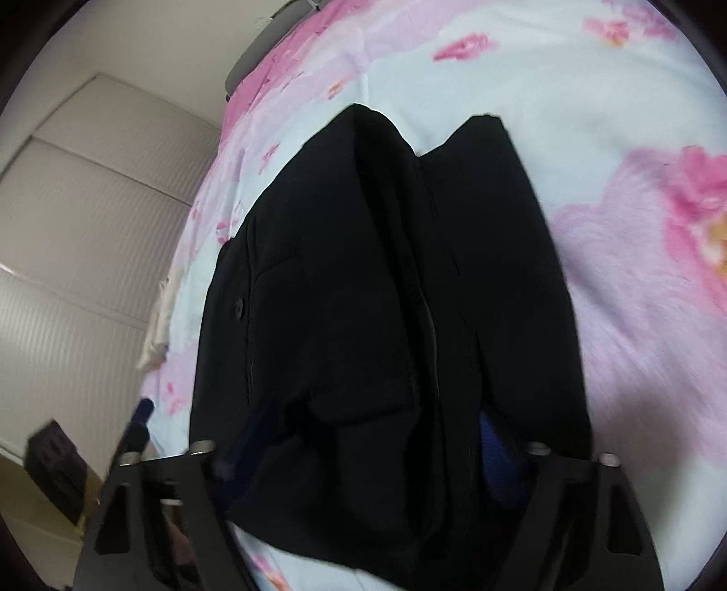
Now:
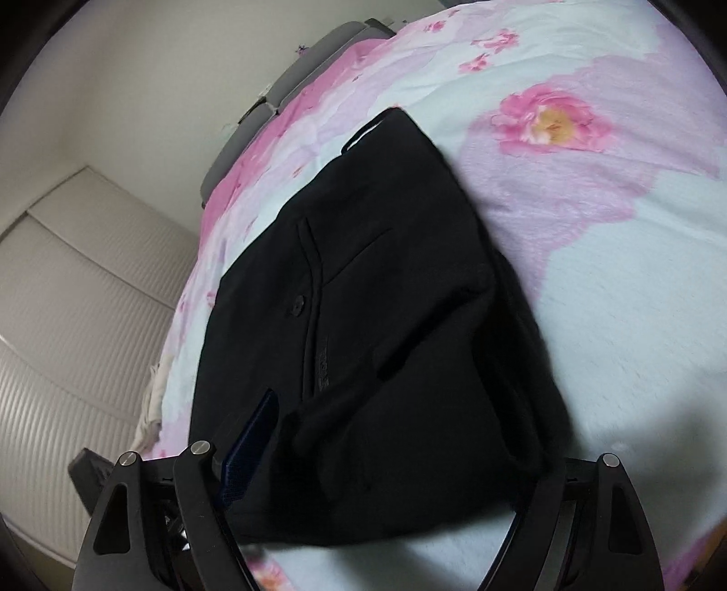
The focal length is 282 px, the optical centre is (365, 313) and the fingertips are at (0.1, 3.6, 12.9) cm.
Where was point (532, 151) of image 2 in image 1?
[695, 269]
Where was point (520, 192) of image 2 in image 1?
[663, 340]
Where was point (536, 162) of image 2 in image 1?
[698, 308]
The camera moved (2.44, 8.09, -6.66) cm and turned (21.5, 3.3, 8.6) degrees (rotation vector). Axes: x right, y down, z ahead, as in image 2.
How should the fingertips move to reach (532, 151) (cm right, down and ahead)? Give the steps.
Same point in image 1: (695, 269)
Lens distortion: significant, but it mostly cancels in the depth
With the camera's turn undone = (695, 269) rotated by (-21.5, -3.3, -8.6) degrees = (652, 331)
Shift in y = 331 − 151 = 180 px
Pixels from centre = 331 − 313 = 18 px
Depth = (focal length × move down − pixels from centre × move ahead) / shift = (282 × 8.09 − 18 × (-6.66)) / 180 = (2281.38 − (-119.88)) / 180 = 2401.26 / 180 = 13.3 cm
Right of the camera ≈ 10.6 cm
Down from the camera ≈ -10.3 cm
Offset = (right, down, depth) − fingertips = (10.6, -10.3, 13.3) − (0.1, 3.6, 12.9) = (10.5, -13.9, 0.4) cm
Between the fingers? no
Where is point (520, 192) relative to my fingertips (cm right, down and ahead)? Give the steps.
Same point in image 1: (663, 340)
Lens distortion: too large to triangulate
Depth by eye ≈ 12.4 cm
Right of the camera ≈ 8.3 cm
Down from the camera ≈ -6.5 cm
Offset = (right, down, depth) − fingertips = (8.3, -6.5, 12.4) − (0.1, 3.6, 12.9) = (8.2, -10.1, -0.5) cm
Between the fingers? no
